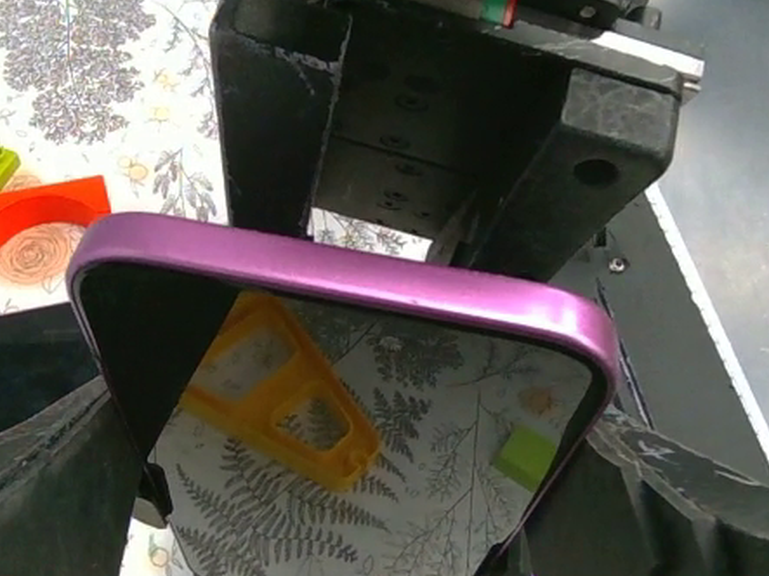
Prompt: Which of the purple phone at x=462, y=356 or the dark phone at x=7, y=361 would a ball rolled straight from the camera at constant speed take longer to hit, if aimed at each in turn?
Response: the dark phone

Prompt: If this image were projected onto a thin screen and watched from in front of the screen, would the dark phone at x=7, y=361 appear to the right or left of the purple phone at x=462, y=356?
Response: left

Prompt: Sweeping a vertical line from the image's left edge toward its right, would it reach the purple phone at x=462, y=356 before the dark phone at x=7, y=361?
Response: no

